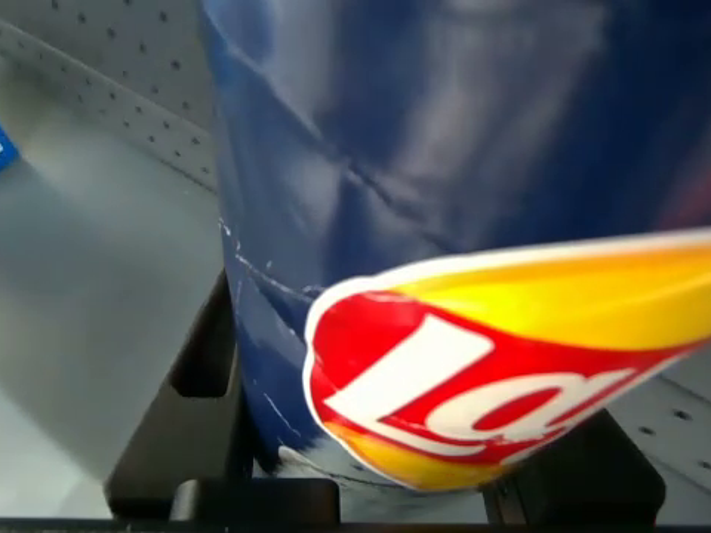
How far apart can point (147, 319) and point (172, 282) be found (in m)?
0.026

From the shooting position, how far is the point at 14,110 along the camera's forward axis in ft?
1.140

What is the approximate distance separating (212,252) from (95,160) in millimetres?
121

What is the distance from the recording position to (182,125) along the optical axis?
277mm

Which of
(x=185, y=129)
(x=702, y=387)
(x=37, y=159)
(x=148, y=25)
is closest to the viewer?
(x=702, y=387)

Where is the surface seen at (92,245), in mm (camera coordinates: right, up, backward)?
(-159, 13, -284)

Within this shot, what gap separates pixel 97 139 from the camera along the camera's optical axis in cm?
33.6

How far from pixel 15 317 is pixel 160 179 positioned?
120mm

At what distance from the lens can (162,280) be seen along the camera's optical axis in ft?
0.891

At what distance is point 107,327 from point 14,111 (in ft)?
0.702

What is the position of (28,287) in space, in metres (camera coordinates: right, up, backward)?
(-0.187, -0.012, -0.266)

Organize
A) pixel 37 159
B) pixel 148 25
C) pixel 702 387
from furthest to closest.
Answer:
pixel 37 159, pixel 148 25, pixel 702 387

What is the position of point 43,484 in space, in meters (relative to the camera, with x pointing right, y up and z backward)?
(-0.141, -0.099, -0.210)

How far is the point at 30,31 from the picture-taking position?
1.029ft

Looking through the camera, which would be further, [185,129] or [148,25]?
[185,129]

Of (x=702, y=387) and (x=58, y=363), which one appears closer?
(x=702, y=387)

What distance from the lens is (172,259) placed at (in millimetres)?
280

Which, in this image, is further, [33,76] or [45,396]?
[33,76]

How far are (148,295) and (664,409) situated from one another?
250 mm

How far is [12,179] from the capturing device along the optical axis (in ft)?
1.021

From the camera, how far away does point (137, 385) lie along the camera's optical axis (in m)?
0.237

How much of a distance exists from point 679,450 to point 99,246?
1.023 feet

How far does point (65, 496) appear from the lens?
20.7 centimetres
